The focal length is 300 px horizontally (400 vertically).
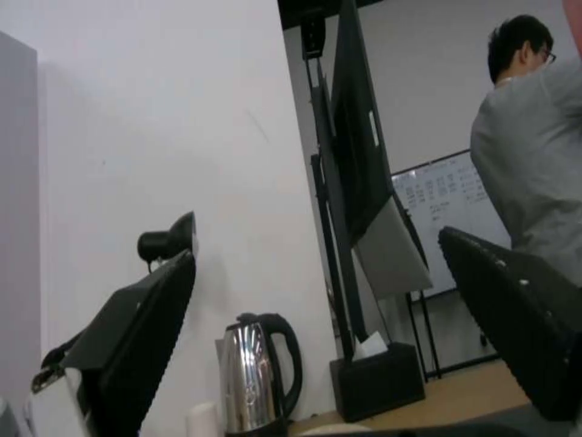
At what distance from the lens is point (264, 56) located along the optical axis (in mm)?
966

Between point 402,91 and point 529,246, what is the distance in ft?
7.676

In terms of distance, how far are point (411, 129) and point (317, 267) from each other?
2671 millimetres

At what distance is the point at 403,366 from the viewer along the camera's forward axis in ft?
2.324

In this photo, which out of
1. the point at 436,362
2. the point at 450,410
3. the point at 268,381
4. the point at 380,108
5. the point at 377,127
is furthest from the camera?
the point at 380,108

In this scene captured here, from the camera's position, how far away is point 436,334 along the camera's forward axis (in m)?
2.787

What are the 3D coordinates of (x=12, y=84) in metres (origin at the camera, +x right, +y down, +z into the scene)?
(-0.861, -0.320, 0.899)

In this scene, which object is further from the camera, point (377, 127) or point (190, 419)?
point (377, 127)

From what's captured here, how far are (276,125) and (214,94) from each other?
0.723 feet

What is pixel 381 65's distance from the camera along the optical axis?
322.1cm

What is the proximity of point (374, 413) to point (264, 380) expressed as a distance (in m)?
0.265

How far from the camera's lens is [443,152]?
304.3cm

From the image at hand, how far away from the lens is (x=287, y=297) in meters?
0.847

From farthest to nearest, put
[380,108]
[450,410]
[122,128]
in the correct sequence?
1. [380,108]
2. [122,128]
3. [450,410]

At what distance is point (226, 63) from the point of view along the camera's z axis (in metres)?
0.970

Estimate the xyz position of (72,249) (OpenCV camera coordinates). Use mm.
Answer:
(-678, 64, 903)

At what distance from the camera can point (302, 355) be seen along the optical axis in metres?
0.821

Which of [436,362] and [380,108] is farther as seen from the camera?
[380,108]

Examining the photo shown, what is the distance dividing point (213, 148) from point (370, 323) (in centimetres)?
233.6

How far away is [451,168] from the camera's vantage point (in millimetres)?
2684

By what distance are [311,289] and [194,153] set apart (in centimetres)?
48.6

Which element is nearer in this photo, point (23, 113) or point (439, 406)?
point (439, 406)

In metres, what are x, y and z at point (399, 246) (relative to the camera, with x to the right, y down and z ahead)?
(0.649, 0.108, 1.768)
